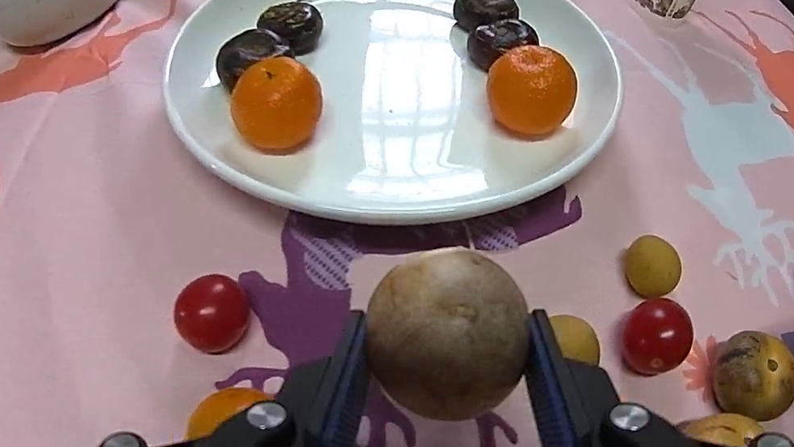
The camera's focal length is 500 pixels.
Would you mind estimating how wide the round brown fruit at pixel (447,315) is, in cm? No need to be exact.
4 centimeters

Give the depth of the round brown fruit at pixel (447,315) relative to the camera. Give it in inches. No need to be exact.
4 inches

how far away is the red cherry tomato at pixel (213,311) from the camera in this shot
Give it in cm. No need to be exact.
17 centimeters

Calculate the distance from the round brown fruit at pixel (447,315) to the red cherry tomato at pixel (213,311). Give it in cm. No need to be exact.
11 centimeters

